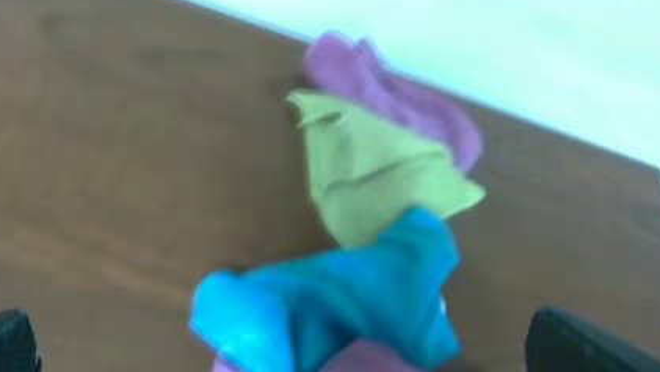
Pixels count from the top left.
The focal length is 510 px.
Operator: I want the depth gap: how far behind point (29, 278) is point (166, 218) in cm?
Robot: 6.7 centimetres
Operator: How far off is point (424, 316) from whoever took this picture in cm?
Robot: 43.4 centimetres
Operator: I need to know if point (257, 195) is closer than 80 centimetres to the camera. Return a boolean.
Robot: true
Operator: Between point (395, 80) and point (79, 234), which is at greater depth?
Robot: point (395, 80)
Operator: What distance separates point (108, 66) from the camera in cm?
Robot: 48.0 centimetres
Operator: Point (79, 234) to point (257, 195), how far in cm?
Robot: 16.1 centimetres
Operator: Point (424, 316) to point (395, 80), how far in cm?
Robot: 26.1 centimetres
